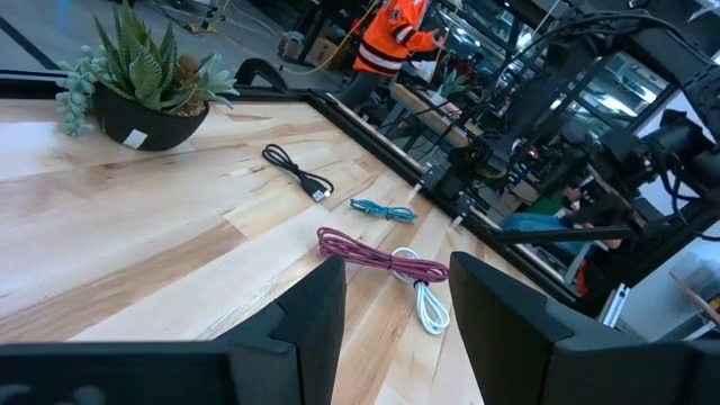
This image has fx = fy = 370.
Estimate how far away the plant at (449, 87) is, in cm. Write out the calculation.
Physical span: about 17.6 cm
Edge pixels: (442, 95), (462, 75)
Apparent span = sqrt((462 - 442)^2 + (95 - 75)^2) = 28 px
Depth = focal length * physical span / apparent span = 370 * 17.6 / 28 = 232.6 cm
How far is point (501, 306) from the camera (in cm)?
7.3
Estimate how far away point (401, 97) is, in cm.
199.0
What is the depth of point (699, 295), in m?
3.265
